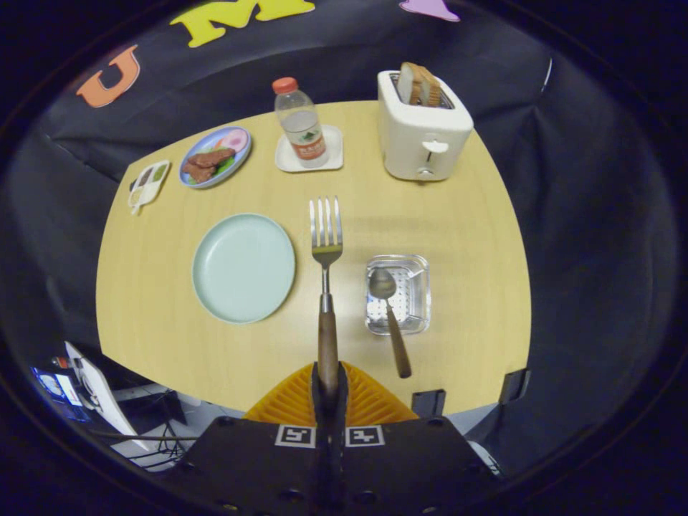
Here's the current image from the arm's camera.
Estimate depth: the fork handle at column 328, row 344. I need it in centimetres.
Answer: Around 12.4 centimetres.
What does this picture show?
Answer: A gripper holds a fork over a pale wooden table set with a plate, a toaster, a bottle, a spoon and some food.
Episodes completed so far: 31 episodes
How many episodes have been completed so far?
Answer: So far, 31 episodes have been completed.
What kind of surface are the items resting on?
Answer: A pale wooden table
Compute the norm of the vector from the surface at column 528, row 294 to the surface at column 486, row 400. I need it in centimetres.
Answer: 22.7 centimetres
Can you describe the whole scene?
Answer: A gripper with orange fingers holds a fork above a light wooden table. On the table are a pale green plate, a dish of meat, a small divided tray, a bottle on a white dish, a white toaster with bread, and a spoon resting on a clear container. Dark fabric surrounds the table, with colourful letters at the top.
